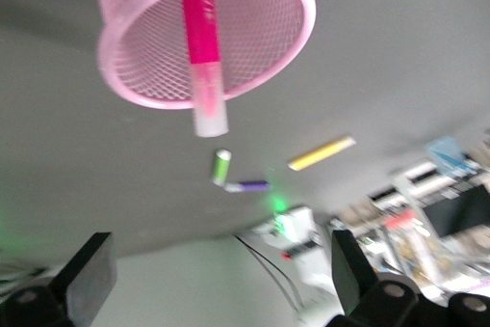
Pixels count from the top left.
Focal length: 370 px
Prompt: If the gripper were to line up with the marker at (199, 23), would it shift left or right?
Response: left

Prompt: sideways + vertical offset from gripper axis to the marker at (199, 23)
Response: left by 0.4 inches, then up by 4.0 inches

